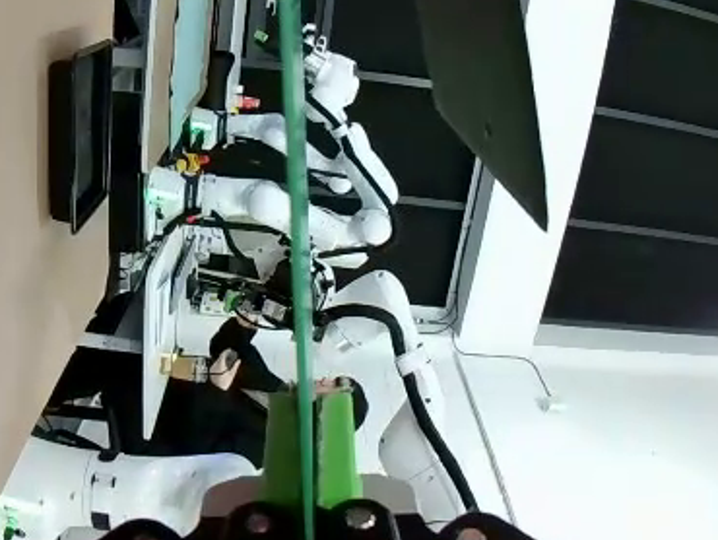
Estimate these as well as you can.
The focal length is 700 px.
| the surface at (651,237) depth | 5525 millimetres |
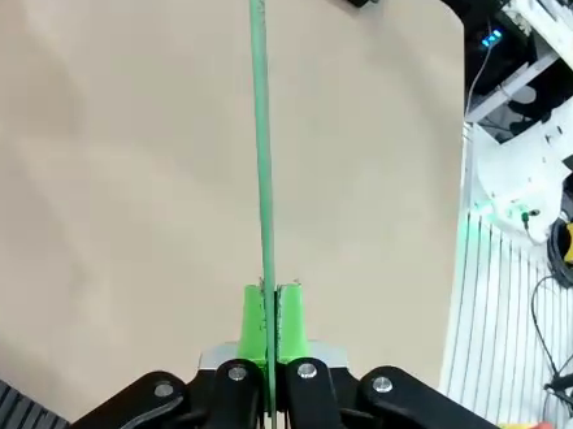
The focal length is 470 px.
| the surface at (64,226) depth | 293 millimetres |
